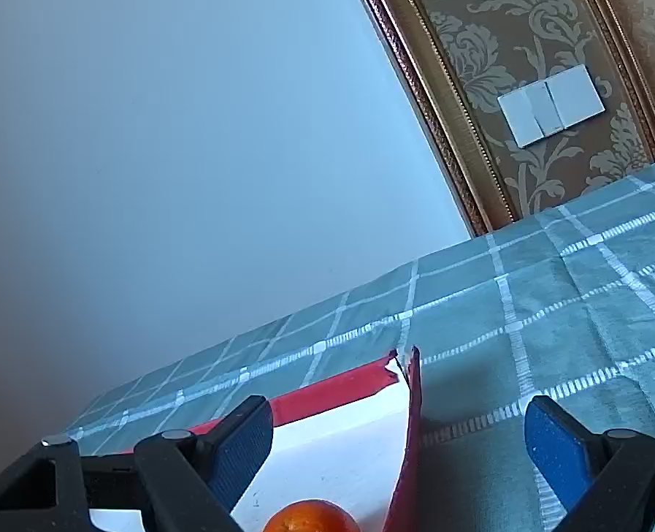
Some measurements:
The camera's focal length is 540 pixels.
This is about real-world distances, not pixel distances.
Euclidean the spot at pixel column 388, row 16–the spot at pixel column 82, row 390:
82.7 centimeters.
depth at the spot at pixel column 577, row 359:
26.8 centimeters.
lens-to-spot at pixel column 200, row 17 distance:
82.3 centimeters.
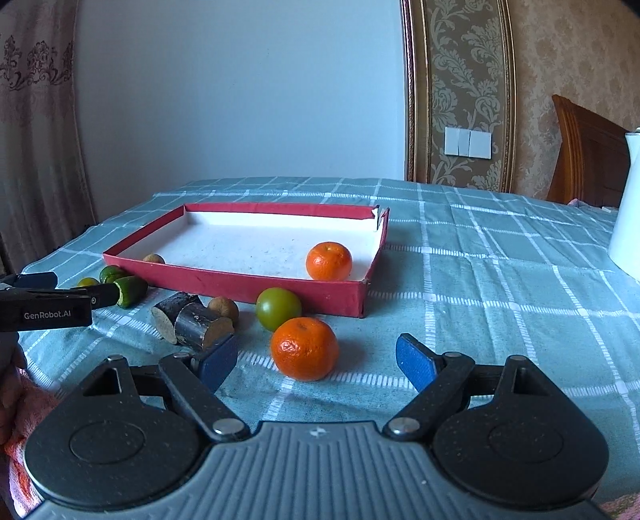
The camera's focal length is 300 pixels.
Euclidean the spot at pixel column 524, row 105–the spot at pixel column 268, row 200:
95.3 centimeters.
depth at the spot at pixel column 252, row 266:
31.9 centimeters.
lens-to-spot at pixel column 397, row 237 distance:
37.6 centimeters.
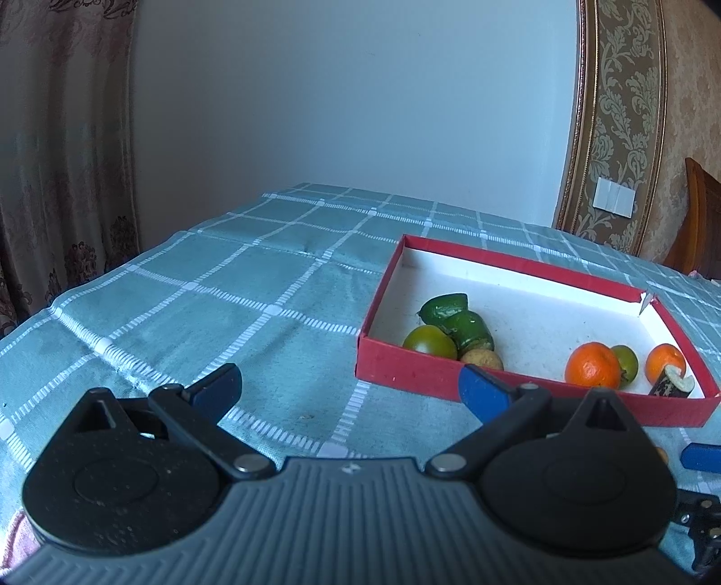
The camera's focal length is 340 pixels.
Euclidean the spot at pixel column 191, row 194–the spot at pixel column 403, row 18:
73.1 centimeters.
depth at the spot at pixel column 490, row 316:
26.7 centimeters.
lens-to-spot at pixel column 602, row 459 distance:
4.9 centimeters.
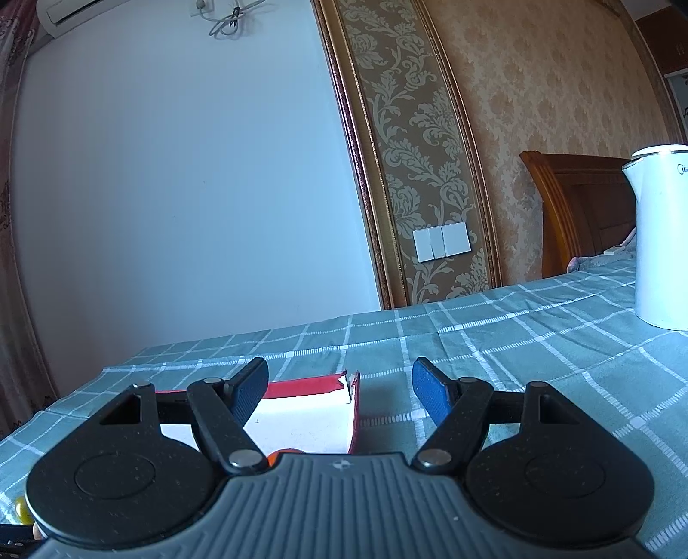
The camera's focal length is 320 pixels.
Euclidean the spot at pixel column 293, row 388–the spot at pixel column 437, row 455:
28.1 centimeters.
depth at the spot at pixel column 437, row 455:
5.6 centimeters.
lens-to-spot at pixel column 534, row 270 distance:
98.1 centimeters.
